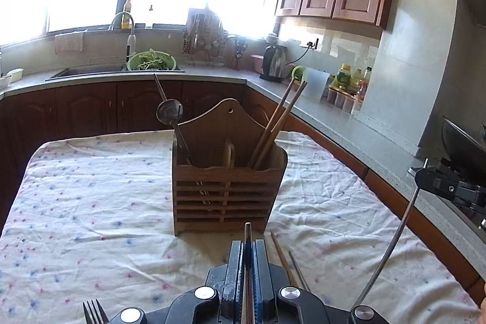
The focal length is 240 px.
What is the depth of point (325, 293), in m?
0.298
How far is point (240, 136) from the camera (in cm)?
34.2
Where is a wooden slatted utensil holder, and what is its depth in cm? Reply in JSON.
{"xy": [218, 194], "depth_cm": 31.9}
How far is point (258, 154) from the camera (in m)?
0.350
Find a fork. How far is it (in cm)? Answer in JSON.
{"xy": [95, 317], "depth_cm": 19.9}
